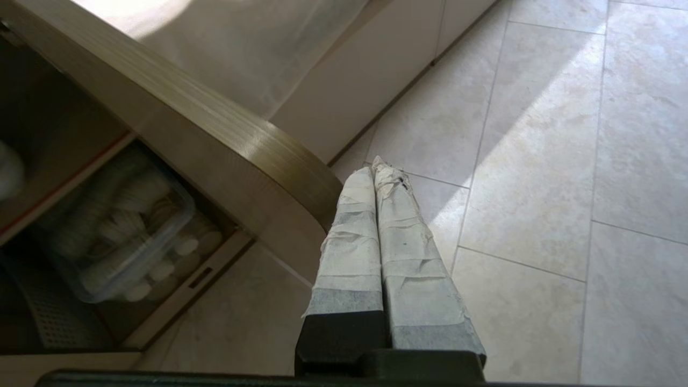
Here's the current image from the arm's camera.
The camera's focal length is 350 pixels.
1. Work out how far point x=403, y=82 is from the camera's viewpoint. Use inches. Reply in plain English.
The depth is 44.3 inches.
2. Which one's further back, point x=298, y=315 or point x=522, y=86? Reply in plain English.
Point x=522, y=86 is the more distant one.
3. which one closer to camera, point x=457, y=86 or point x=398, y=52? Reply in plain English.
Point x=398, y=52, it seems.
4. Which is further into the scene, point x=350, y=44 or point x=503, y=302? Reply in plain English.
Point x=503, y=302 is deeper.
